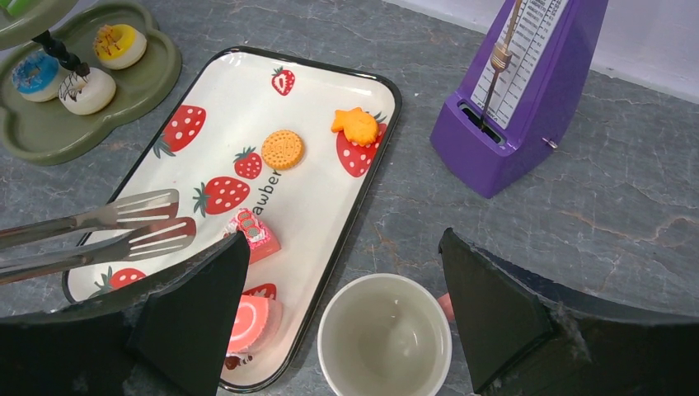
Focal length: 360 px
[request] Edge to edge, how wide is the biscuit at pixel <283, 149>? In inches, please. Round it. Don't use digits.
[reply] Two inches.
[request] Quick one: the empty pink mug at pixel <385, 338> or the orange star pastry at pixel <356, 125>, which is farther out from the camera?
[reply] The orange star pastry.
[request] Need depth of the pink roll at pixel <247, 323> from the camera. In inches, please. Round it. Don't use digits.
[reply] Twelve inches.
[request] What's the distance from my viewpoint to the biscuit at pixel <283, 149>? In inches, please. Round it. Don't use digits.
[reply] Sixteen inches.
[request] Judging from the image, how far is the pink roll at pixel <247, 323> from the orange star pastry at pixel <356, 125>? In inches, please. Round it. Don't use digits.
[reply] Nine inches.
